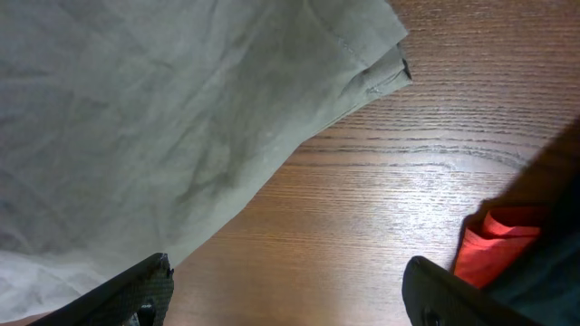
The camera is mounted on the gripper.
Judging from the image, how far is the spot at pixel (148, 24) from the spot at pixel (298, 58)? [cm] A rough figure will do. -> About 8 centimetres
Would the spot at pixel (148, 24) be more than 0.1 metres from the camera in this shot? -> Yes
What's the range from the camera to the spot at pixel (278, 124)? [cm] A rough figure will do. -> About 18 centimetres
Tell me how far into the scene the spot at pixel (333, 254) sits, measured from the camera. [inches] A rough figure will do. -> About 9 inches
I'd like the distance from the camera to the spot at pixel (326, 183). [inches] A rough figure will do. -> About 8 inches
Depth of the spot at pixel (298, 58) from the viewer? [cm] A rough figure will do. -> About 16 centimetres
